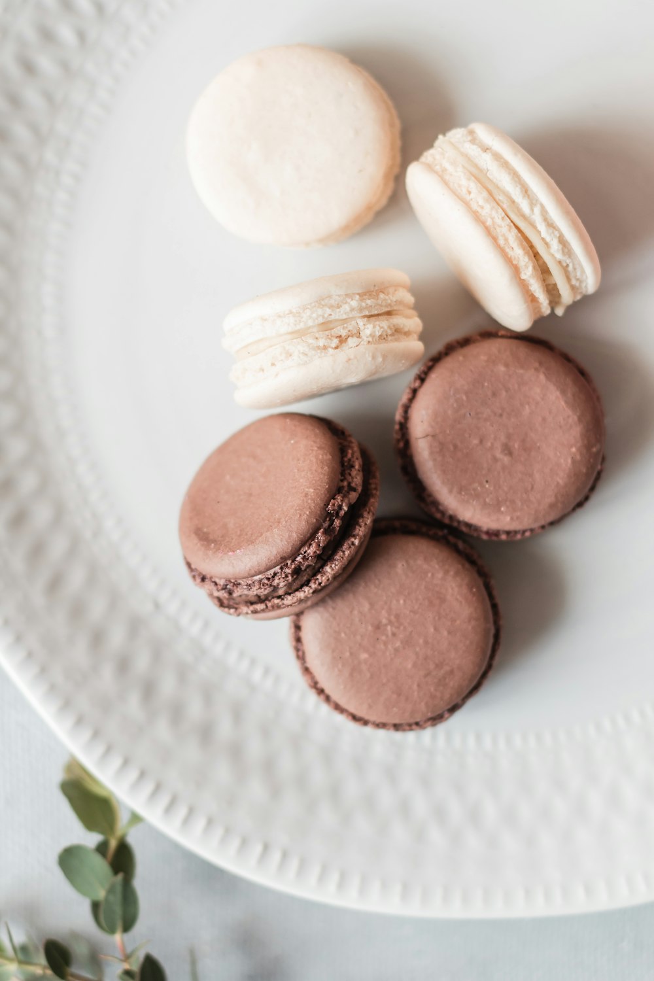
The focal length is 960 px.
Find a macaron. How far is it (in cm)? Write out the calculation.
Pixel: (294, 146)
Edges: (186, 146), (398, 148)
Size in the image = √((398 - 186)² + (148 - 146)²) = 212 px
Actual size ≈ 4.6 cm
Distance from the camera = focal length · actual size / size in the image = 960 · 4.6 / 212 = 20.8 cm
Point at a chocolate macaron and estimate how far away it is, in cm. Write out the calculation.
Pixel: (501, 435)
Edges: (395, 427), (603, 443)
Size in the image = √((603 - 395)² + (443 - 427)²) = 209 px
Actual size ≈ 4.4 cm
Distance from the camera = focal length · actual size / size in the image = 960 · 4.4 / 209 = 20.2 cm
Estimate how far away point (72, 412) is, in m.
0.227
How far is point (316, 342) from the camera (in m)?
0.191
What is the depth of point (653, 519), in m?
0.218
